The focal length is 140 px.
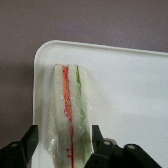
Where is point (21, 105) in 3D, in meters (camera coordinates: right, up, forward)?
(-0.107, -0.037, 0.230)

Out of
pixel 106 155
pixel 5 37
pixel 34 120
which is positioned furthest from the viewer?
pixel 34 120

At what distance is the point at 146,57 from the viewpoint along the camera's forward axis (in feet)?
0.743

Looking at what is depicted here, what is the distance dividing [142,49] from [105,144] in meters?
0.175

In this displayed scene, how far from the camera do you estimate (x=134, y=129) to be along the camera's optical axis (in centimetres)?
24.8

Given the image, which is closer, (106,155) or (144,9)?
(106,155)

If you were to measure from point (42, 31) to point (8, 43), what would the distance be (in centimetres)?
5.6

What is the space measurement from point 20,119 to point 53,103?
0.101 meters

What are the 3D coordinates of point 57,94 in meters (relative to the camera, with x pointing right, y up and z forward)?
(-0.034, -0.013, 0.174)

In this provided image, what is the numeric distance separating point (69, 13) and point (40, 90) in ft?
0.428

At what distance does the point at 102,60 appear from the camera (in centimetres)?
22.2

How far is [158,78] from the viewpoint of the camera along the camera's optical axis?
0.234 metres

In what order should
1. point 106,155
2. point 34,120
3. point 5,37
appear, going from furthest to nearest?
1. point 34,120
2. point 5,37
3. point 106,155

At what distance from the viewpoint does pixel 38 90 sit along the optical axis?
22.3 centimetres

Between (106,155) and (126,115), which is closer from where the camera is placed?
(106,155)

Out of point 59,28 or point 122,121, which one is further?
point 122,121

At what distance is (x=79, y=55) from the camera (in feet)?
0.715

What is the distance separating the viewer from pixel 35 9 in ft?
0.670

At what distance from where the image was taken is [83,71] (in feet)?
0.711

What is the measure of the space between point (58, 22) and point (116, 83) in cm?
13.4

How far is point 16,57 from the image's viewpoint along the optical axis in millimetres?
215

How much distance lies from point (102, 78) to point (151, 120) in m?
0.120

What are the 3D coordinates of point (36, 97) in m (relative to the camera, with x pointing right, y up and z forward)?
(-0.080, -0.023, 0.224)
